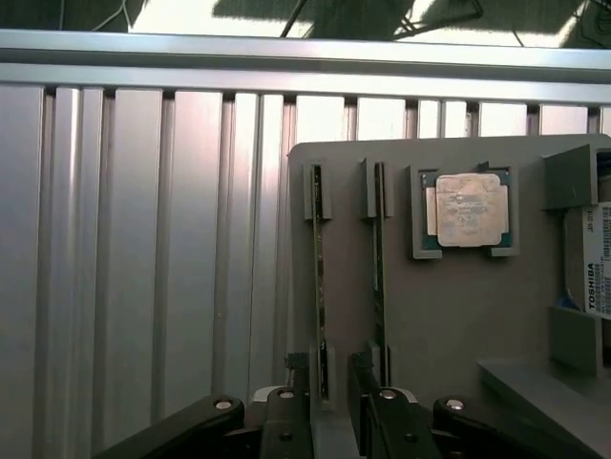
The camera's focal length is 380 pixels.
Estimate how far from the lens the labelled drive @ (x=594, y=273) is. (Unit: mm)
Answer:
It's 204 millimeters away.
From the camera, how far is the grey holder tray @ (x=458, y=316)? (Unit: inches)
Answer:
It's 9 inches away.
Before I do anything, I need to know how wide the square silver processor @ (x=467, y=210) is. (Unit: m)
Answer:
Probably around 0.04 meters.
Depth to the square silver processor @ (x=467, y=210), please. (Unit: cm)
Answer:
The depth is 22 centimeters.
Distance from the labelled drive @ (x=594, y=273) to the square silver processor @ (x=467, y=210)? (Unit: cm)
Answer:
Around 7 centimeters, point to point.
